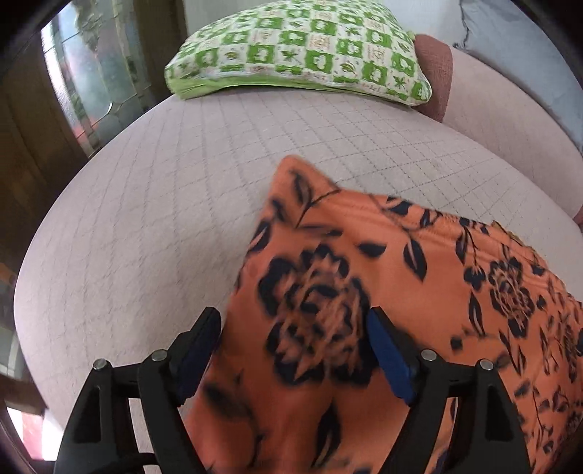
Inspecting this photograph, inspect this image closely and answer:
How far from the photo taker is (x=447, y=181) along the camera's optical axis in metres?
0.230

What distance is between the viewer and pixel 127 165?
0.240 m

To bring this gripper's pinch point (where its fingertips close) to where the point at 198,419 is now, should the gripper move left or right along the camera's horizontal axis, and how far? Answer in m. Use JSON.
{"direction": "left", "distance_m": 0.047}

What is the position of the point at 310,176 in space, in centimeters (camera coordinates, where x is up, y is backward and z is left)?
(6.2, -17.8, -1.7)

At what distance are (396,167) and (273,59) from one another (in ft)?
0.918

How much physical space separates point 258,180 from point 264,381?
0.175 metres

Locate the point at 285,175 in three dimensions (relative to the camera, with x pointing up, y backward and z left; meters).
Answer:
(0.062, -0.175, 0.004)

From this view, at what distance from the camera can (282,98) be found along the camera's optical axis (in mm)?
333

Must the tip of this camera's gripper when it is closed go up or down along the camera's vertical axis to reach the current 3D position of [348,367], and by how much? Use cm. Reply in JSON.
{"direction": "down", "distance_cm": 2.7}

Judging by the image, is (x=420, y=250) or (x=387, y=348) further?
(x=420, y=250)

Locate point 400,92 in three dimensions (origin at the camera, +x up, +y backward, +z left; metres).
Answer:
(0.295, -0.301, -0.205)

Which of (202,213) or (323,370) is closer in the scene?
(323,370)

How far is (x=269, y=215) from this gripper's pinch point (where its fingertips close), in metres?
0.065

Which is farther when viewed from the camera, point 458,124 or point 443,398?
point 458,124

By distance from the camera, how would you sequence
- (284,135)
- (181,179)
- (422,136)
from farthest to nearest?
(422,136), (284,135), (181,179)

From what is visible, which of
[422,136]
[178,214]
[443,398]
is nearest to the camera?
[443,398]

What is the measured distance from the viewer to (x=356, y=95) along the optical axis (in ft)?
1.154

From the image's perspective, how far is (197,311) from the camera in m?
0.139

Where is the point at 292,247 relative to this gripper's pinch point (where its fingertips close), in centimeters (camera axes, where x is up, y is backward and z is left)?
(3.7, -1.0, -0.2)

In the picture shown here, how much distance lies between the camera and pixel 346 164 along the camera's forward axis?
0.227 meters

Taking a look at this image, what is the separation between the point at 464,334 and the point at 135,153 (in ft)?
1.411

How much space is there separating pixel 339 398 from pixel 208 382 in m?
0.069

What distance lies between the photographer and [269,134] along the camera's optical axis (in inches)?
10.24

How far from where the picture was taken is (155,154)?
0.248m

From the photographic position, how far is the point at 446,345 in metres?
0.105

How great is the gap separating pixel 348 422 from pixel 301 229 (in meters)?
0.122
